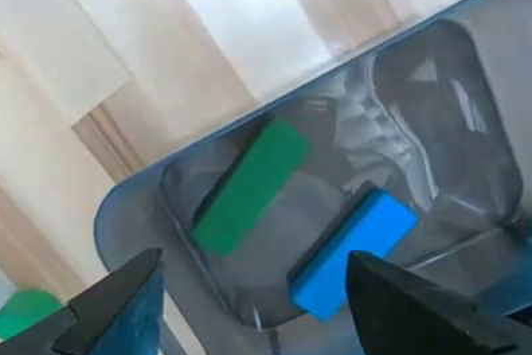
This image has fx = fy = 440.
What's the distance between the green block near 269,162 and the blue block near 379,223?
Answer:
2.6 inches
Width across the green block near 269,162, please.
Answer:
1.0 inches
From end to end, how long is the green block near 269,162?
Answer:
3.1 inches
